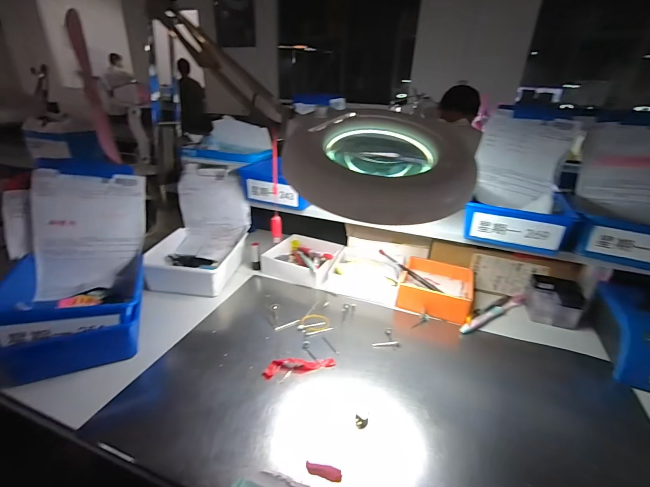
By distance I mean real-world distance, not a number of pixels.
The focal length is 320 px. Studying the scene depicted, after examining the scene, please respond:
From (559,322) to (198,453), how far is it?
0.576m

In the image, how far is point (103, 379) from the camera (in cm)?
45.6

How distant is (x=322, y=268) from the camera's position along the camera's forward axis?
62.7 centimetres

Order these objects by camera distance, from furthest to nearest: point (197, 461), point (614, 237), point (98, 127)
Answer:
1. point (98, 127)
2. point (614, 237)
3. point (197, 461)

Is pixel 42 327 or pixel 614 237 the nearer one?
pixel 42 327

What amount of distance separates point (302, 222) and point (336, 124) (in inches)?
13.99

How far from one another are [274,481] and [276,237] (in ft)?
1.105

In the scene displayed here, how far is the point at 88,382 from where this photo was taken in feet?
1.460

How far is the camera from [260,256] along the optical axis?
0.677 meters

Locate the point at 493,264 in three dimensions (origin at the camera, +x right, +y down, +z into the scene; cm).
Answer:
(31.5, 3.9, 60.8)

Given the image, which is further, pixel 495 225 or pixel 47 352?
pixel 495 225

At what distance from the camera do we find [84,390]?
0.440 metres

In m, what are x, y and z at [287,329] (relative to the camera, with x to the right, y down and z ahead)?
(-0.058, 0.136, 0.512)

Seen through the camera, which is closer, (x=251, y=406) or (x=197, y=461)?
(x=197, y=461)

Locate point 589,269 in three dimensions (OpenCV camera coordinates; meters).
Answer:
(0.449, 0.044, 0.550)

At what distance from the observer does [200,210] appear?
27.40 inches

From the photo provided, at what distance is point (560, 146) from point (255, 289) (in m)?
0.634

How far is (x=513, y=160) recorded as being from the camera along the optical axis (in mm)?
587

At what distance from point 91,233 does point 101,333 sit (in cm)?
18.3

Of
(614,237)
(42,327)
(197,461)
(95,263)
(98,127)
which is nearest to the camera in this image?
(197,461)

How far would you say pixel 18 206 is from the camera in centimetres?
49.2

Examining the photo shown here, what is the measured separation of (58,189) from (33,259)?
11.4cm

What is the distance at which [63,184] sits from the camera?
50.4cm
